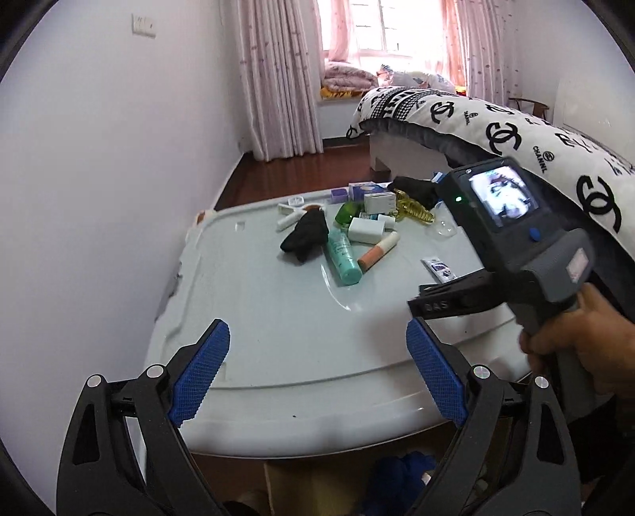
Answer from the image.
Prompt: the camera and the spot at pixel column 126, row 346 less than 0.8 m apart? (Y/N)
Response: Y

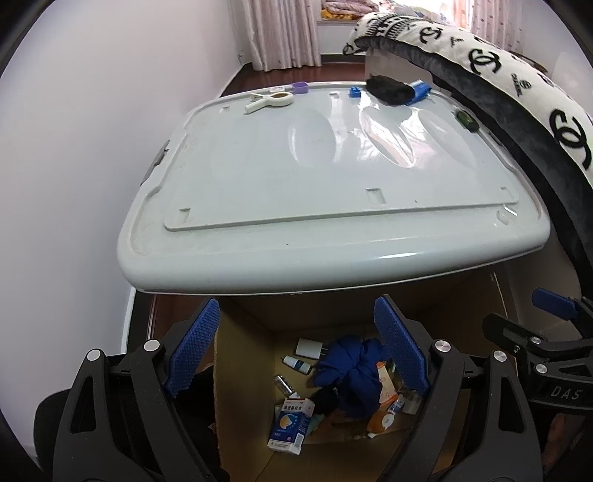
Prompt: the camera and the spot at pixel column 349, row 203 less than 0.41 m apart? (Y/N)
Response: Y

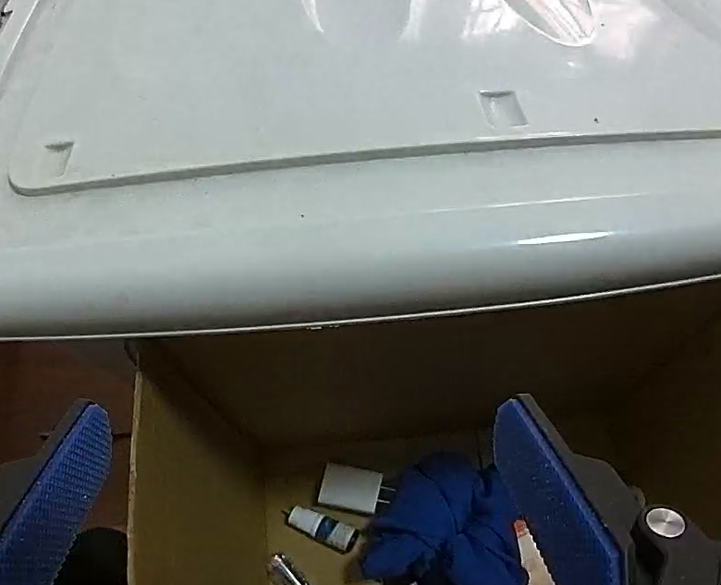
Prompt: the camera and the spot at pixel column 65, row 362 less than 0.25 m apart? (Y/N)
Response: N

